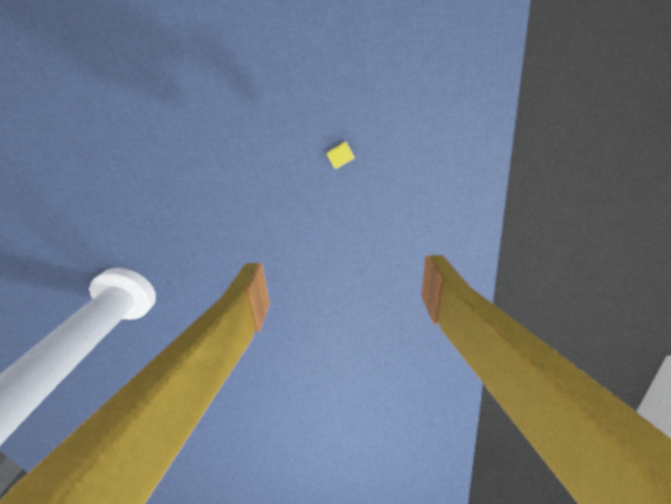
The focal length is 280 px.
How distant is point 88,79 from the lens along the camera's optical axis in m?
0.318

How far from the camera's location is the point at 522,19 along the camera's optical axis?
0.925ft

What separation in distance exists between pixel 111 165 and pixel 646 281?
7.406ft

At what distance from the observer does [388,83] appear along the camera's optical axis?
314 millimetres

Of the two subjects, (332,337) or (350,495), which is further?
(350,495)

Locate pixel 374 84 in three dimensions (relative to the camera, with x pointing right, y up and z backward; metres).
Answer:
(0.045, 0.197, -0.315)

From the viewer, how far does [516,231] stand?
133.5 cm

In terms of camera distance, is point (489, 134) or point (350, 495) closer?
point (489, 134)

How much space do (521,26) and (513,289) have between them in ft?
4.937

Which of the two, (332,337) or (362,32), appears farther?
(332,337)

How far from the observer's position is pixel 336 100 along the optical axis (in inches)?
12.74

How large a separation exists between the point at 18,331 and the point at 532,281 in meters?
1.890

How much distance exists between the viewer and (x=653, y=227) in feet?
4.308

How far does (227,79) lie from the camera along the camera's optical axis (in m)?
0.315

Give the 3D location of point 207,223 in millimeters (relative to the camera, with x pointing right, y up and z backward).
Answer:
(-189, 42, -407)

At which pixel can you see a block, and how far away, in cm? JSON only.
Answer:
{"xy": [339, 155], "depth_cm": 34.4}

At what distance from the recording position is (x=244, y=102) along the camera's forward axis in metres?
0.327

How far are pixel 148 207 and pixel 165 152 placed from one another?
0.088 m
